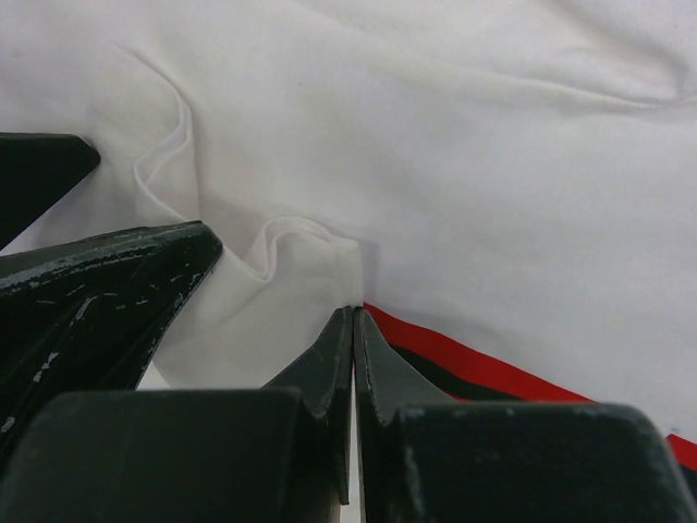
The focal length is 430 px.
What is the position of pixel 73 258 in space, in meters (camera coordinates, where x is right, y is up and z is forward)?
(-0.061, 0.002, 0.091)

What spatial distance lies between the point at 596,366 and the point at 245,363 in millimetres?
127

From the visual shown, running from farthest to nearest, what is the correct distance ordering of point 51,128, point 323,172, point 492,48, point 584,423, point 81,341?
1. point 51,128
2. point 323,172
3. point 492,48
4. point 81,341
5. point 584,423

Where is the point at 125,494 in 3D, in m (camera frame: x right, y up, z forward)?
(-0.016, -0.016, 0.029)

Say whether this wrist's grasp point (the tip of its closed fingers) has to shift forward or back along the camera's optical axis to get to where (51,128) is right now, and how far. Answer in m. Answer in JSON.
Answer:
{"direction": "forward", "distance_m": 0.020}

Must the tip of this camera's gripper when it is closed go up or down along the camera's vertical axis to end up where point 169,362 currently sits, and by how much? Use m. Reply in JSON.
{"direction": "down", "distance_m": 0.022}

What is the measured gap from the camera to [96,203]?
172 millimetres

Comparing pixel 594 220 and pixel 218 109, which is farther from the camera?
pixel 218 109

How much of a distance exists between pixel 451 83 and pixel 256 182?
7.3cm

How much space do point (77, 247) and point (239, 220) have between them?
0.07 meters

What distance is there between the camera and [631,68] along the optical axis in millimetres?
116

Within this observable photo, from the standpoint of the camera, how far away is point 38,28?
159mm

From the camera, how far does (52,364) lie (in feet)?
0.31

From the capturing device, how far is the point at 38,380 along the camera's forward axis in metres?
0.09

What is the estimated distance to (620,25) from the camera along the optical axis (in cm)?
11.4

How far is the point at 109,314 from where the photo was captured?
101 millimetres

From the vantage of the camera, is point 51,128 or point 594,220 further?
point 51,128

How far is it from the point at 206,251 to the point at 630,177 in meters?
0.12

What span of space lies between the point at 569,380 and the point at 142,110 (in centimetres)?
17.9

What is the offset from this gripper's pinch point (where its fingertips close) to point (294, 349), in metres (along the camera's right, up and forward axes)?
(-0.023, -0.013, 0.015)

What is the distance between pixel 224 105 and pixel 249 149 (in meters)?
0.02

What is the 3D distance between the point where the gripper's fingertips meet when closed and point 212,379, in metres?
0.07

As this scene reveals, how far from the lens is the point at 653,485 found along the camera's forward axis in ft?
0.10

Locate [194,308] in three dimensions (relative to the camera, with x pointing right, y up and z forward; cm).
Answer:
(-6.3, -1.6, 16.5)

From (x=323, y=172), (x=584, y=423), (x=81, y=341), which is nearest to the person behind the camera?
(x=584, y=423)

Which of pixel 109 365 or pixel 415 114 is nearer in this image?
pixel 109 365

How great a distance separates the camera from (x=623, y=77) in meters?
0.12
